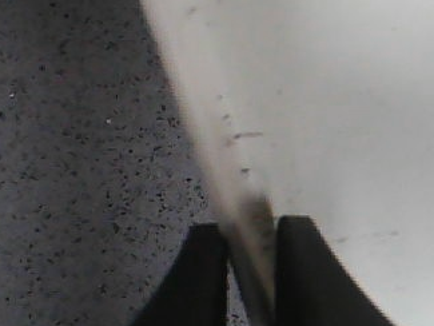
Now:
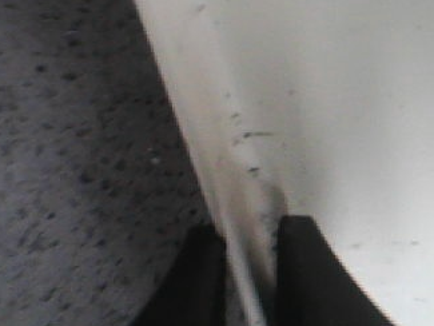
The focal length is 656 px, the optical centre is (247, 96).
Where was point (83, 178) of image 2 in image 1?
[64, 134]
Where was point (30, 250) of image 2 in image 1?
[26, 182]
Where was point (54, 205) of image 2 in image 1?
[44, 152]
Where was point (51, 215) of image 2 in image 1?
[42, 159]
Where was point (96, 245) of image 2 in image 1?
[70, 176]
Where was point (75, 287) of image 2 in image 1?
[54, 205]
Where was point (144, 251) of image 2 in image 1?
[100, 179]
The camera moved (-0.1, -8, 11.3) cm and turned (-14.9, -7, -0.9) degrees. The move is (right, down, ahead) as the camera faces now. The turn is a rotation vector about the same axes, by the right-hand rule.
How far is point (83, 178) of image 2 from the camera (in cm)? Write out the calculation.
Same point in image 1: (64, 134)
Lens distortion: small
Corrected for the turn = (64, 134) rotated by (14.9, 7, 0.9) degrees = (146, -40)
Parallax in y = -40 - 178 = -218 px
Pixels from centre = -40 - 96 = -136 px
Depth = (focal length * move down - pixels from centre * move ahead) / parallax = (656 * (-8) - (-136) * 11.3) / (-218) = (-5248 - (-1536.8)) / (-218) = -3711.2 / (-218) = 17.0 cm
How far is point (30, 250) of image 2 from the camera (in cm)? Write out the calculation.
Same point in image 1: (26, 182)
Lens distortion: small
Corrected for the turn = (26, 182) rotated by (14.9, 7, 0.9) degrees = (112, 7)
Parallax in y = 7 - 250 = -243 px
Pixels from centre = 7 - 96 = -89 px
Depth = (focal length * move down - pixels from centre * move ahead) / parallax = (656 * (-8) - (-89) * 11.3) / (-243) = (-5248 - (-1005.7)) / (-243) = -4242.3 / (-243) = 17.5 cm
